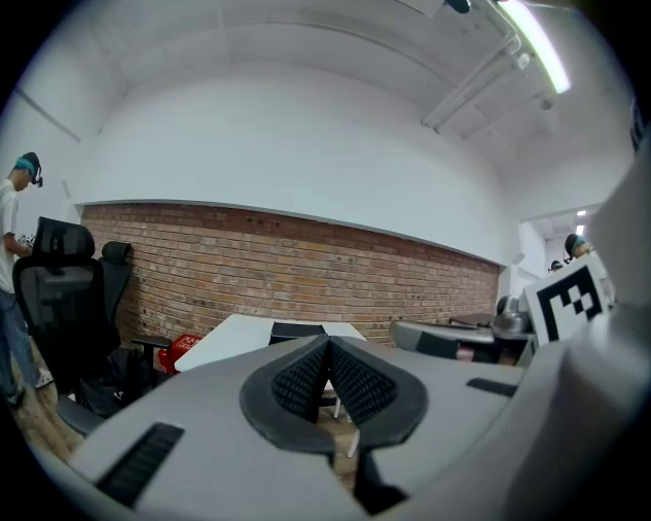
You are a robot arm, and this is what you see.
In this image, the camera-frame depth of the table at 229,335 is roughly 0.62 m.
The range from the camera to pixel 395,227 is 1.03 m.
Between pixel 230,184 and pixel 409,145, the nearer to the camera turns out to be pixel 230,184.
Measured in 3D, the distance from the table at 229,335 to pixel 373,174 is 1.32 m.
